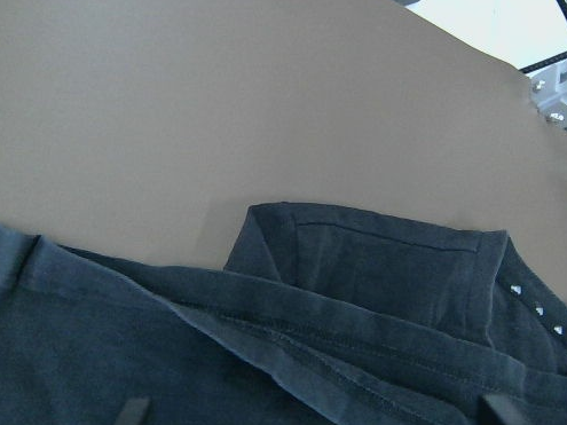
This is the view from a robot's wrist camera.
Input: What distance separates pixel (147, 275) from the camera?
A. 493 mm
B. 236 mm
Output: B.
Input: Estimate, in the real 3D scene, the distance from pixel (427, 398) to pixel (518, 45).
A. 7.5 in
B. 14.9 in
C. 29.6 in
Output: B.
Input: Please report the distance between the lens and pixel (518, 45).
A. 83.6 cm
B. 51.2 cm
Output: B.
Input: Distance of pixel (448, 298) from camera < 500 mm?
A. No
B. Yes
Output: B.
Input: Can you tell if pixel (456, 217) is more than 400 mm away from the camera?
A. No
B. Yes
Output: A.
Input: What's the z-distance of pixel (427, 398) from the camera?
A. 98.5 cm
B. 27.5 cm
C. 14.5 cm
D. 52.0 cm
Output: B.
